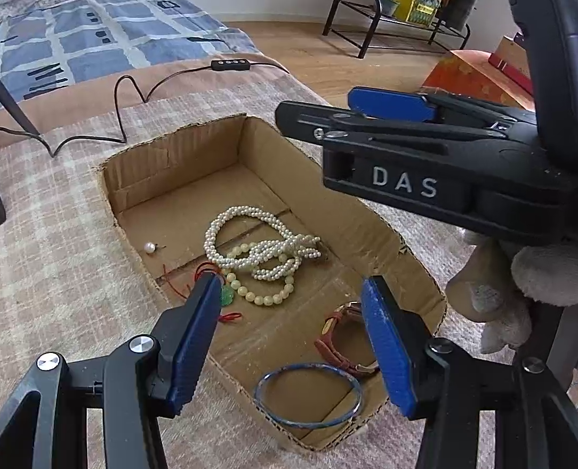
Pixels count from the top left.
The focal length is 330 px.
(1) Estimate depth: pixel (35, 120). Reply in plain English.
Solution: 12.1 inches, roughly.
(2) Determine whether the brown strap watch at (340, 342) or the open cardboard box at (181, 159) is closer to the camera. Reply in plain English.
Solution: The brown strap watch, it seems.
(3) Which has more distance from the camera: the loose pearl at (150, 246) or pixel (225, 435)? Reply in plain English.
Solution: The loose pearl at (150, 246) is more distant.
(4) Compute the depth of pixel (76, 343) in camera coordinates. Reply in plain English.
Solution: It's roughly 7.8 inches from the lens.
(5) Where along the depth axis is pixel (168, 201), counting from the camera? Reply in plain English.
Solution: The depth is 11.3 inches.
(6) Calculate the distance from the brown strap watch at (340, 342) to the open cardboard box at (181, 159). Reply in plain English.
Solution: Just about 8.3 inches.
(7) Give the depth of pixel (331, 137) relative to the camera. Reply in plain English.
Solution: Depth: 3.9 inches.
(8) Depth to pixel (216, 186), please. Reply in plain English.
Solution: It's roughly 12.4 inches from the lens.
